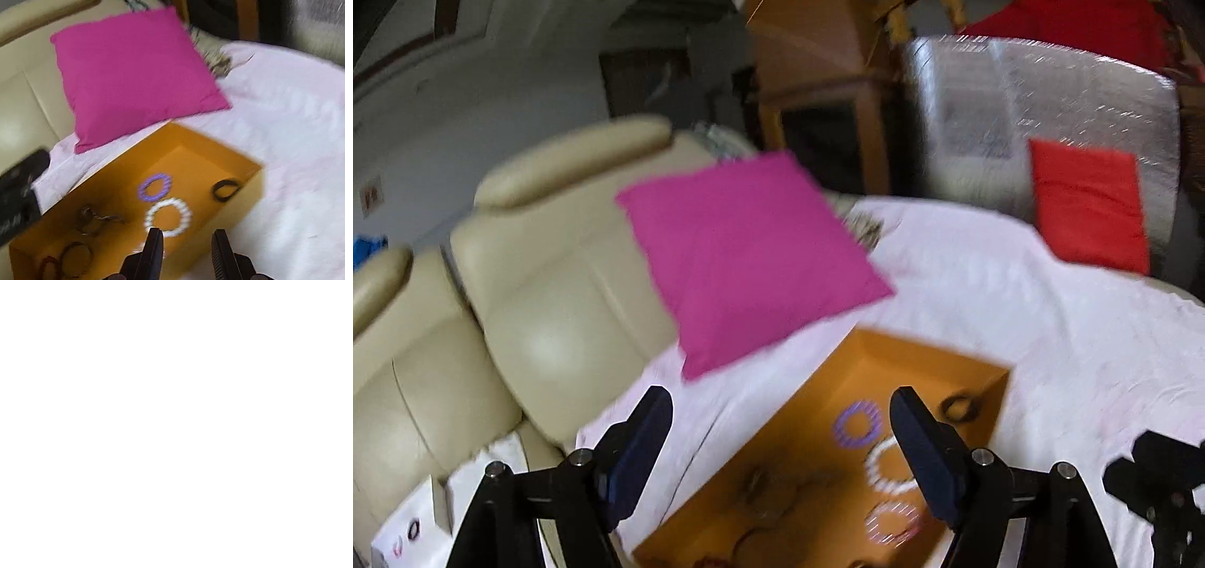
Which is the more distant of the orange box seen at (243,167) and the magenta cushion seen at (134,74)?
the magenta cushion
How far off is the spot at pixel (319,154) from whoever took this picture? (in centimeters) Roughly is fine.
~37 centimeters
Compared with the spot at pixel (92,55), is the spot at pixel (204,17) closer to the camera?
no
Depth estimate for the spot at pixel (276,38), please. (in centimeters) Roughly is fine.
~93 centimeters
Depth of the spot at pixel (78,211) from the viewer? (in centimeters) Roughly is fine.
~35 centimeters
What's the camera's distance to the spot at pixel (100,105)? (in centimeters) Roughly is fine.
~51 centimeters
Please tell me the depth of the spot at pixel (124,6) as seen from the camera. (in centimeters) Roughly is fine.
~83 centimeters
